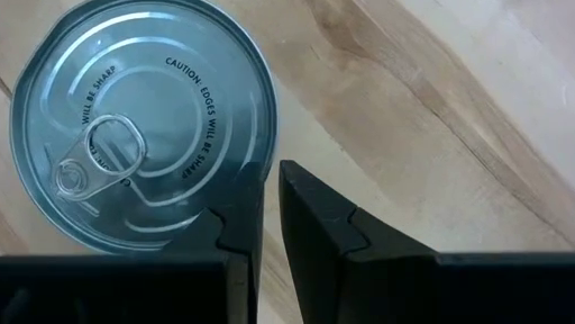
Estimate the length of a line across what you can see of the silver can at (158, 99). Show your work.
Real size ≈ 9.3 cm
Edge pixels: (26, 188), (250, 38)
Size in pixels = sqrt((250 - 26)^2 + (188 - 38)^2) = 270 px
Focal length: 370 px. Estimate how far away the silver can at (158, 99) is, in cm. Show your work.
Distance = focal length * real size / size in pixels = 370 * 9.3 / 270 = 12.7 cm
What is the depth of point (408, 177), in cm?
14.4
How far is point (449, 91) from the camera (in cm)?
14.5
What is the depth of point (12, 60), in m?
0.152
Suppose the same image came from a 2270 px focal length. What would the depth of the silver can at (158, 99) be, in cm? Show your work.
Distance = focal length * real size / size in pixels = 2270 * 9.3 / 270 = 78.2 cm
